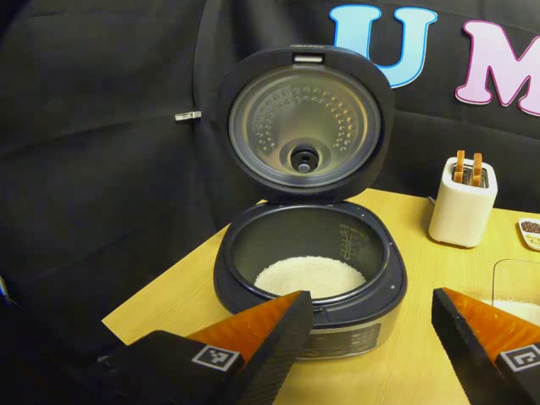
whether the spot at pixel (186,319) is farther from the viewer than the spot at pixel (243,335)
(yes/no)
Yes
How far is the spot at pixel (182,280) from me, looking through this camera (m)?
0.505 m
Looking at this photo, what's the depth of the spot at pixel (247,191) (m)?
1.111 m
